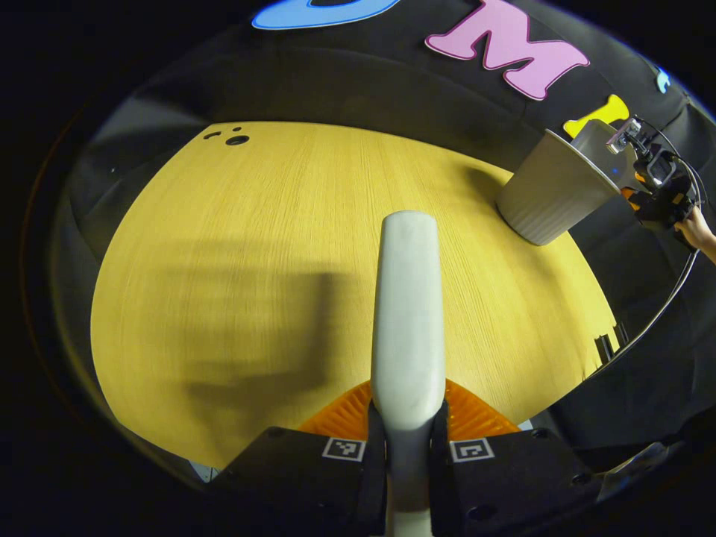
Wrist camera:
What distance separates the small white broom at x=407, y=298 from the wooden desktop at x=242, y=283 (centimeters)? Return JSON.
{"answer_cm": 18.9}
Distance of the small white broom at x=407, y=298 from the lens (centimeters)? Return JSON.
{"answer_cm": 11.3}
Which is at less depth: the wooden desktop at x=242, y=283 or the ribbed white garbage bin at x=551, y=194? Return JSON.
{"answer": "wooden desktop"}
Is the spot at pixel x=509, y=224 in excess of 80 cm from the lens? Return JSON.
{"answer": false}
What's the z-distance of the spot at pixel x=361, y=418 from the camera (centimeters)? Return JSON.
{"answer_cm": 8.8}
